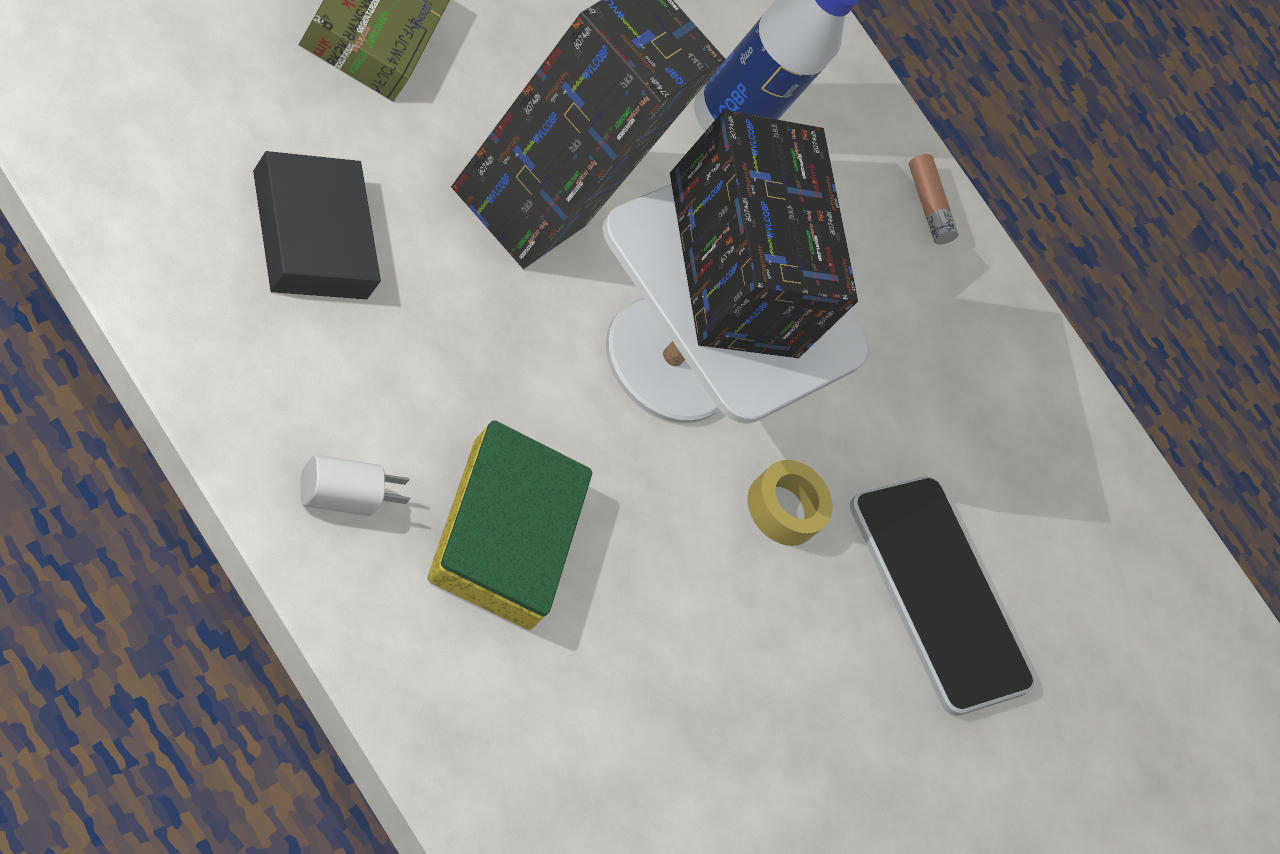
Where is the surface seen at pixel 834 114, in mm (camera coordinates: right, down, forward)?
(140, -224, 1848)

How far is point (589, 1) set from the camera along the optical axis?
178.8 centimetres

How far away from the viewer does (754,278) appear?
4.923 ft

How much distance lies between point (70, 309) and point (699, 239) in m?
0.377

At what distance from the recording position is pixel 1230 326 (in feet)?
9.952

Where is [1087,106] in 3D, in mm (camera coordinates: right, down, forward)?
(539, -386, 3100)

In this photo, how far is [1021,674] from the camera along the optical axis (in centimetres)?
167.2

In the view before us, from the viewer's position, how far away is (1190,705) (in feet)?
5.706

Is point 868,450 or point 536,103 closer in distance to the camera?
point 536,103

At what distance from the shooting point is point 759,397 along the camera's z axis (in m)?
1.557

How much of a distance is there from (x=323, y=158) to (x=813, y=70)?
0.344 m

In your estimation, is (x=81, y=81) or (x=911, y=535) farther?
(x=911, y=535)

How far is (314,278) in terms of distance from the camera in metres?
1.545

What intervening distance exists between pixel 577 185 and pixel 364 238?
13.4 cm

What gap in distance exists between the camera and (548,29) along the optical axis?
1758mm

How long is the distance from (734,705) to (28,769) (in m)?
0.777
